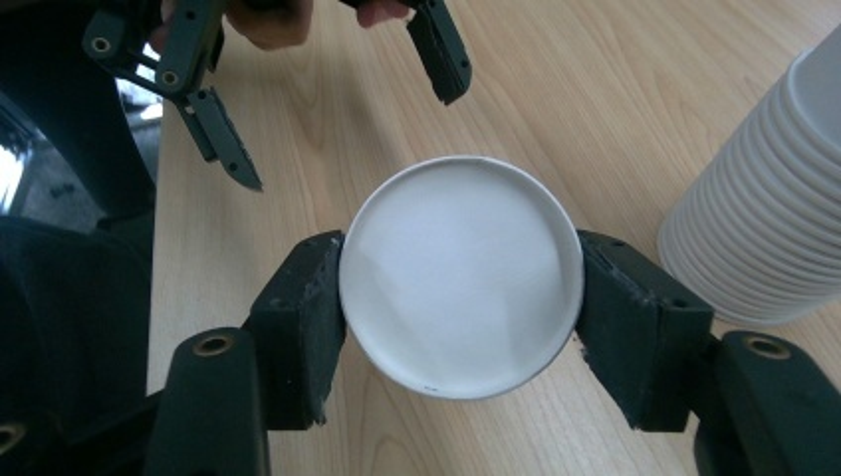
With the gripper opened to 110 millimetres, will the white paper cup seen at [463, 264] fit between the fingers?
yes
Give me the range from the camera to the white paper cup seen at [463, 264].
93 millimetres
